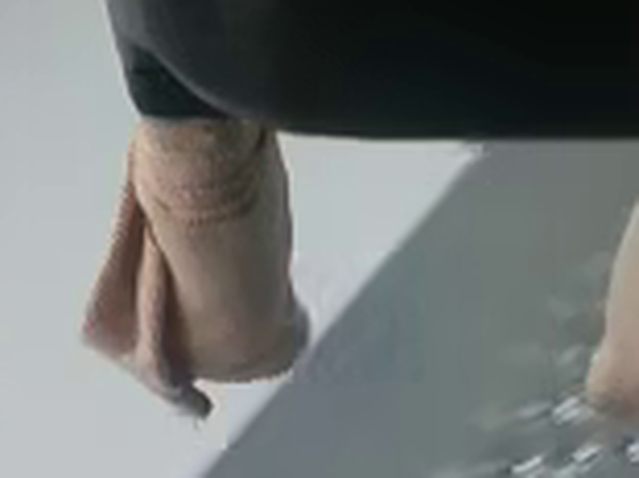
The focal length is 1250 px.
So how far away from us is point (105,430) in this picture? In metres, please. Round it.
About 0.30 m.
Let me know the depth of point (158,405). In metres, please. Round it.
Roughly 0.31 m from the viewpoint.
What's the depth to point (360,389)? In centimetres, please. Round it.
Around 31 cm.
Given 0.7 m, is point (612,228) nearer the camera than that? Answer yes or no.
Yes
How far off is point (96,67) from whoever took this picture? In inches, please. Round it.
It's about 16 in away.
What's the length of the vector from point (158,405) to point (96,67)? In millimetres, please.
Roughly 131 mm.
